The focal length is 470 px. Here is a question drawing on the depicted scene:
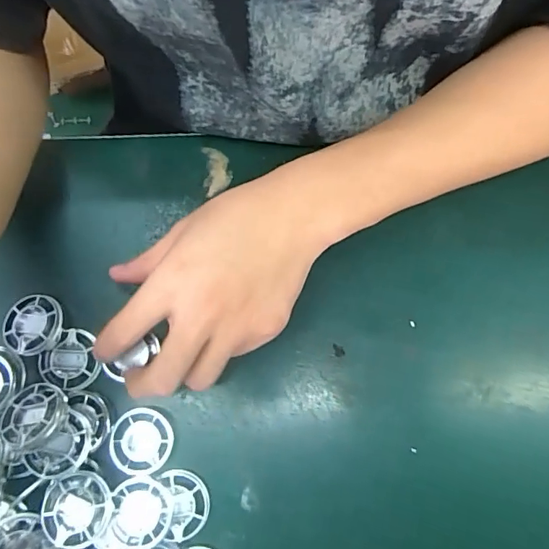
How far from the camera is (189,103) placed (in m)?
0.316

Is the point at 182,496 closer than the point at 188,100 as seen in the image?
Yes

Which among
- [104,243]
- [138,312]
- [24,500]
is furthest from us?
[104,243]

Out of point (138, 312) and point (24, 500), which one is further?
point (24, 500)

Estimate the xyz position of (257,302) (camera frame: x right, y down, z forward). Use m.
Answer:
(-0.009, 0.015, 0.259)

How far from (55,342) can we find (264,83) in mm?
205

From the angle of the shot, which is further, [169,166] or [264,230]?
[169,166]

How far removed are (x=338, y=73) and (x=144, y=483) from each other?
27.7 cm

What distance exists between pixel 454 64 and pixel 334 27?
0.091 metres

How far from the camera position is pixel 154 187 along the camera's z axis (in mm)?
330

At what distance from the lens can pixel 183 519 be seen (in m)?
0.279

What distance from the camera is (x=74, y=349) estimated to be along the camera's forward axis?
0.302 meters

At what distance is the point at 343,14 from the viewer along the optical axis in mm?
256

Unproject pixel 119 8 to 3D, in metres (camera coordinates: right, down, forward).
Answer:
(-0.080, -0.137, 0.241)

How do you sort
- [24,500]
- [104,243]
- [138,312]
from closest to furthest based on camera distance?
[138,312] → [24,500] → [104,243]

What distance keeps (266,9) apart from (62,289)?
223 millimetres

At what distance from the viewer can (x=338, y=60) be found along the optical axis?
0.931 ft

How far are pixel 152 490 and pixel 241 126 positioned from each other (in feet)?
0.785

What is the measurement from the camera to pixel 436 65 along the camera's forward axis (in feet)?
1.011

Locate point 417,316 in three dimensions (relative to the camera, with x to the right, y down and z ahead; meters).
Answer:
(0.098, 0.029, 0.323)

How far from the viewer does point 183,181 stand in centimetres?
33.2

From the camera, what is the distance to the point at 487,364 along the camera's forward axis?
0.309 meters

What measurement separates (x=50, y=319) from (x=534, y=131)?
31.8 cm
